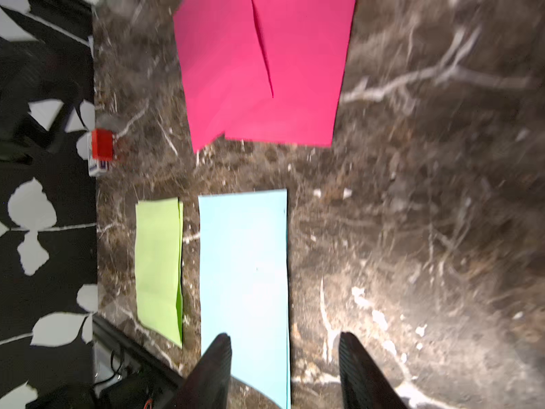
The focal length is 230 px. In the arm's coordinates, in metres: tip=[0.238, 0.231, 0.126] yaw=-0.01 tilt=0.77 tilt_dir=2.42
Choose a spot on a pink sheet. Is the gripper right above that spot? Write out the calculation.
Pink sheet: pixel (221, 56)
Spot straight below the gripper: (368, 276)
Gap right in the image ≈ -0.179 m
Gap up in the image ≈ 0.233 m
Image right, in the arm's axes = (cos(yaw), sin(yaw)) = (cos(-0.01), sin(-0.01)) = (1.000, -0.010)
Image up, in the arm's axes = (-sin(yaw), cos(yaw)) = (0.010, 1.000)
Move = gap right · image right + gap up · image up = -0.179 · (1.000, -0.010) + 0.233 · (0.010, 1.000) = (-0.177, 0.235) m
Target = tip + move = (0.238, 0.231) + (-0.177, 0.235) = (0.061, 0.466) m
Length of the move = √((-0.177)² + 0.235²) = 0.294 m
Lined up (within 0.02 m)? 0.294 ≥ 0.02, so no
